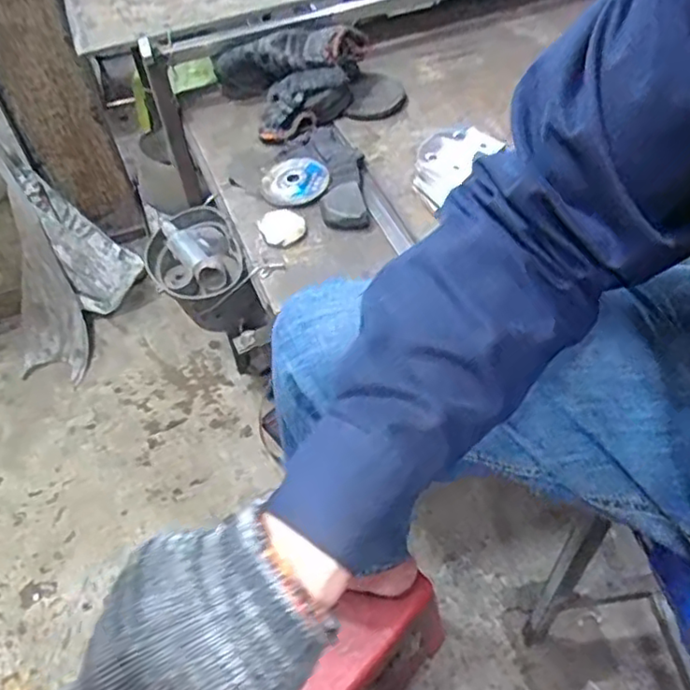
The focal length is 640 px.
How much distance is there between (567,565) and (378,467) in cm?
56.7

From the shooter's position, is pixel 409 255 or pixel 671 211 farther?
pixel 409 255

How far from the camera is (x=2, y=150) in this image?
1345 millimetres

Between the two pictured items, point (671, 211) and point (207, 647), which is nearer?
point (207, 647)

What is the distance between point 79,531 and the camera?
3.907 feet

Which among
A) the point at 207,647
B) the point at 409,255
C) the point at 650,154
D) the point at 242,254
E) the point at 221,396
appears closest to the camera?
the point at 207,647

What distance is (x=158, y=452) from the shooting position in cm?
129.6

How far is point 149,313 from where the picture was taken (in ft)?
5.065

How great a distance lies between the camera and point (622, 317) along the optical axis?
0.426 m

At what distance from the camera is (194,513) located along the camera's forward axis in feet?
3.963

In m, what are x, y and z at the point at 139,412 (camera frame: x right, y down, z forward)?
(-0.437, 0.144, 1.352)

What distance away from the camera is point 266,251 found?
0.716m

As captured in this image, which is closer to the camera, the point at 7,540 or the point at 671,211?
the point at 671,211

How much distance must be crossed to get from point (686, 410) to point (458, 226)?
0.191 metres

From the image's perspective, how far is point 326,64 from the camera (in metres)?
0.826

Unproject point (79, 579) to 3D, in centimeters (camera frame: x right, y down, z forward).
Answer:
(-47.5, 41.9, 113.6)

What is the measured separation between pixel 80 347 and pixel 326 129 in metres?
0.908

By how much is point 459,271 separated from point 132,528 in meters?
1.035

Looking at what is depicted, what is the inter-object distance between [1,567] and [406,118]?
41.20 inches

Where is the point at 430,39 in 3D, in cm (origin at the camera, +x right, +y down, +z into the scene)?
(13.0, -46.5, 96.7)

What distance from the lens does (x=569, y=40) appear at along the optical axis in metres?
0.335

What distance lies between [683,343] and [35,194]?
1353mm

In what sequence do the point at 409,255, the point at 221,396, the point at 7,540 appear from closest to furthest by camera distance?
the point at 409,255
the point at 7,540
the point at 221,396
